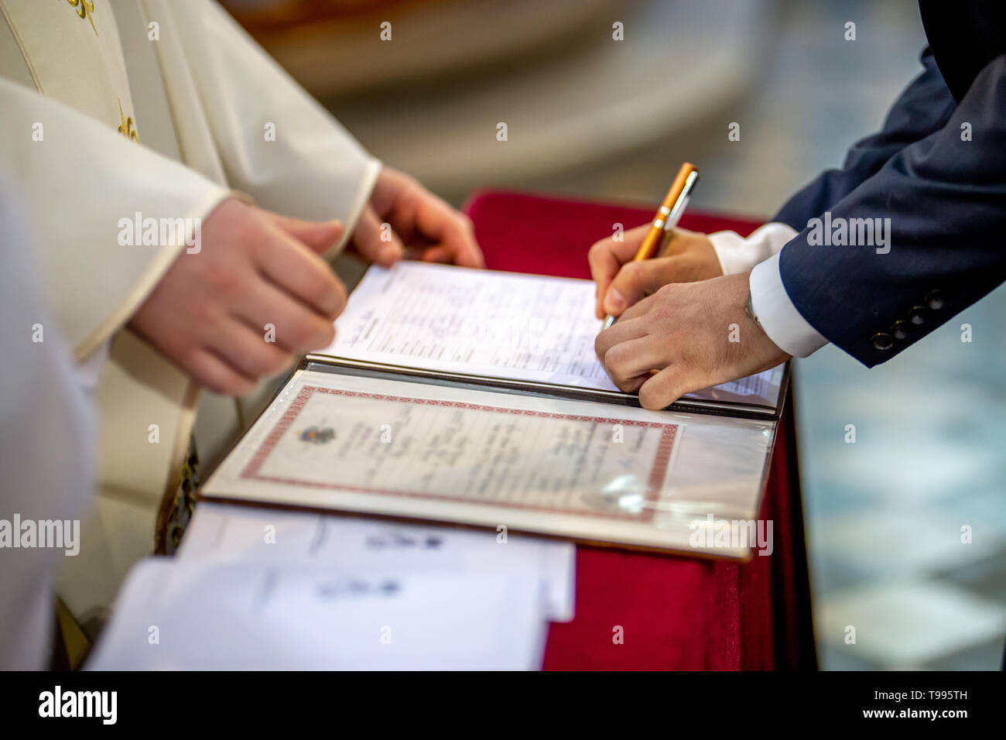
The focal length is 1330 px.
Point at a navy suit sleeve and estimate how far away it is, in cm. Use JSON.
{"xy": [877, 146], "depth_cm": 97.9}
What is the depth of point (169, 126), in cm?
99.5
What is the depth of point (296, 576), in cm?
69.0
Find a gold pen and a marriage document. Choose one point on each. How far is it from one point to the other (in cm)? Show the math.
Gold pen: at (666, 217), depth ≈ 95.8 cm
Marriage document: at (491, 327), depth ≈ 94.1 cm
Gap in the image plane ≈ 14.9 cm
Depth gap = 95.8 − 94.1 = 1.7 cm
Distance = √(gap in the image plane² + depth gap²) = √(14.9² + 1.7²) = 15.0 cm
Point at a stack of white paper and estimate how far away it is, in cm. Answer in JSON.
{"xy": [337, 596], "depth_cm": 68.0}
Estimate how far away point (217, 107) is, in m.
1.031
